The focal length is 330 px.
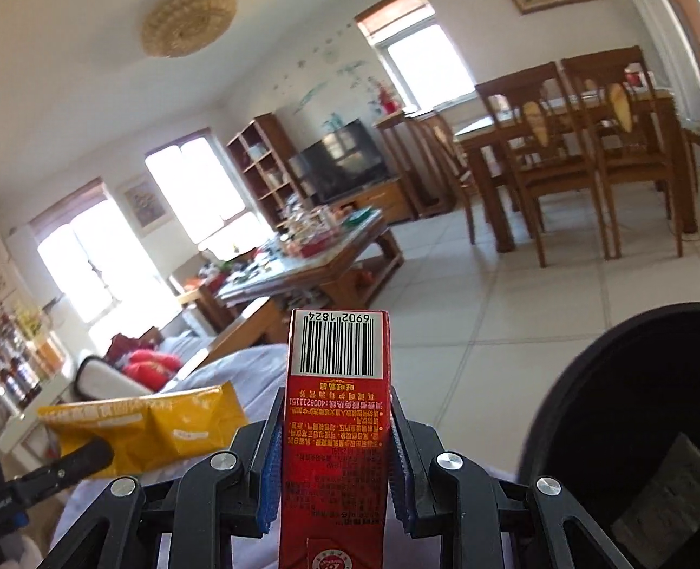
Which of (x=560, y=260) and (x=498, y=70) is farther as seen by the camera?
(x=498, y=70)

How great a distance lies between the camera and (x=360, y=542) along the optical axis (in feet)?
0.28

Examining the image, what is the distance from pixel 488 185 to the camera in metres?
1.88

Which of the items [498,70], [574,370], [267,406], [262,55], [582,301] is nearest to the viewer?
[574,370]

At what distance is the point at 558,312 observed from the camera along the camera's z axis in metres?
1.30

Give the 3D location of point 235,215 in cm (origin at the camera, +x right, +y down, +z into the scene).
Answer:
(-160.1, -100.9, 451.3)

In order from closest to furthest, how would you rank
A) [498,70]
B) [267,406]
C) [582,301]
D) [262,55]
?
[267,406], [582,301], [498,70], [262,55]

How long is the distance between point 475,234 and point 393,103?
5.526 ft

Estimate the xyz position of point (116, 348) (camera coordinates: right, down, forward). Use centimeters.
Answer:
(-202.5, 51.1, 236.1)

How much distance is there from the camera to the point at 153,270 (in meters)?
3.47

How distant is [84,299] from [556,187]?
418.0cm

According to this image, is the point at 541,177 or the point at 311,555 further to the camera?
the point at 541,177

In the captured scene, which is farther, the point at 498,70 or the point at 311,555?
the point at 498,70

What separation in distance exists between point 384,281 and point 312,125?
8.805ft

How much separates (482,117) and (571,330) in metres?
2.73

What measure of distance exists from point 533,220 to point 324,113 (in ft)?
10.34

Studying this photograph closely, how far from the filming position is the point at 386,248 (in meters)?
2.59

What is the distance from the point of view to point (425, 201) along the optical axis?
3.46m

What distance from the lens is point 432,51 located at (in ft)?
9.41

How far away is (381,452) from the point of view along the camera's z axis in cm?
9.4

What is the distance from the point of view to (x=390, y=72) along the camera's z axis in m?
3.17

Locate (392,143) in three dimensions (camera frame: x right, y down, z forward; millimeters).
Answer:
(456, -1480, 3291)

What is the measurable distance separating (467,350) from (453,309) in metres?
0.37
